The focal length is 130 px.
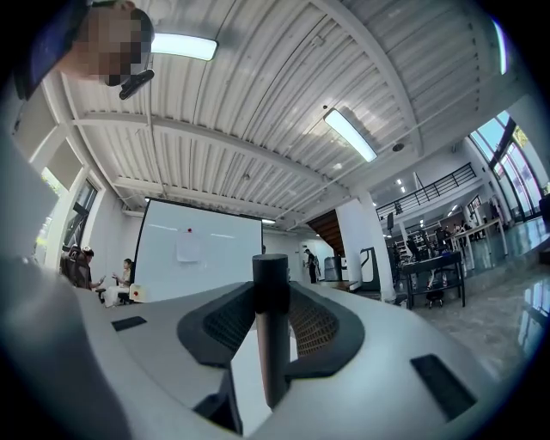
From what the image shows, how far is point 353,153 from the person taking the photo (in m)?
2.035

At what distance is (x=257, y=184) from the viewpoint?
9.470 feet

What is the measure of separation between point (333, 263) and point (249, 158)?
13.984ft

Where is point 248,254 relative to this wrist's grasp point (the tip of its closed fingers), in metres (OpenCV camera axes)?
(-0.235, 0.341, 1.238)

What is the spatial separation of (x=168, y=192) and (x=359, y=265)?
5.247 m

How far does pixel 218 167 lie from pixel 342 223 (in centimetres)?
340.6

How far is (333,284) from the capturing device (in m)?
2.307

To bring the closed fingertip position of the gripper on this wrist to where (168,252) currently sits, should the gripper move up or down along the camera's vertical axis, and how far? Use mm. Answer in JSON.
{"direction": "down", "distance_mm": 236}

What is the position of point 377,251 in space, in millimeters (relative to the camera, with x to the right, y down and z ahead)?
(2278, 719, 2289)

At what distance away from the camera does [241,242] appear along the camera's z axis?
134.3 centimetres

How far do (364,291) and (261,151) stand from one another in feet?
12.469

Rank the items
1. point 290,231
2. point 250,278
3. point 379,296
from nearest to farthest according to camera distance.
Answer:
1. point 250,278
2. point 379,296
3. point 290,231

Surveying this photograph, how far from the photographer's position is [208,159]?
2084mm

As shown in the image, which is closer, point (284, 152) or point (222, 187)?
point (284, 152)

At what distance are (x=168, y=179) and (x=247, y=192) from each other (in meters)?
1.865

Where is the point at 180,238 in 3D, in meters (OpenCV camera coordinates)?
(-0.799, 0.182, 1.008)

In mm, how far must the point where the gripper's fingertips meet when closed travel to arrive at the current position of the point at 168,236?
1224

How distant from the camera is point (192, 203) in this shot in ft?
11.291

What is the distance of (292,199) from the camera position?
143.01 inches

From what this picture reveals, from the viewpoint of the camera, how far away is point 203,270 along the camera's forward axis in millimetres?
1028

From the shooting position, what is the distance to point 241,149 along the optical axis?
5.756 feet

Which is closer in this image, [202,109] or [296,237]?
[202,109]

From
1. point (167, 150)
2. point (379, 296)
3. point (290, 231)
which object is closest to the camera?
point (167, 150)

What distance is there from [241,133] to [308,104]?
101.8 centimetres

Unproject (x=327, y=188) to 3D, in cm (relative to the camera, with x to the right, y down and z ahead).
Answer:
(143.9, -74.8, 312.2)

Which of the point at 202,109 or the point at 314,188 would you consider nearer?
the point at 202,109

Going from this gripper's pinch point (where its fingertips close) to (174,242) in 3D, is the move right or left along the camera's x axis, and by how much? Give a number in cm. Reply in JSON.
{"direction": "left", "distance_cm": 83.4}
